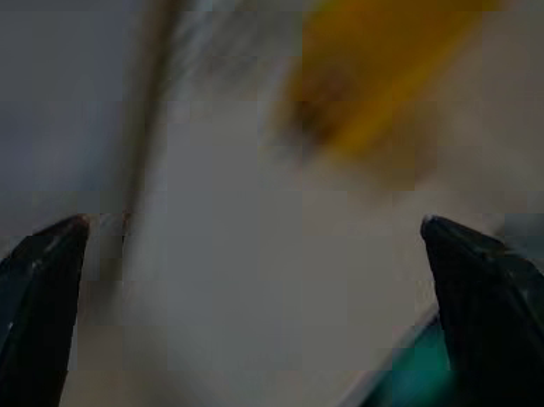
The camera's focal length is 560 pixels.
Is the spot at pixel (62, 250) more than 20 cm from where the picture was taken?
No
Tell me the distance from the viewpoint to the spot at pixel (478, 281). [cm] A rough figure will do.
9 cm
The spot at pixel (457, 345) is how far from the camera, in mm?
102 mm
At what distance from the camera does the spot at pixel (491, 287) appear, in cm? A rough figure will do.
9 cm
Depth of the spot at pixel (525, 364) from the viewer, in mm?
80 mm
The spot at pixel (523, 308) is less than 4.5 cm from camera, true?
No
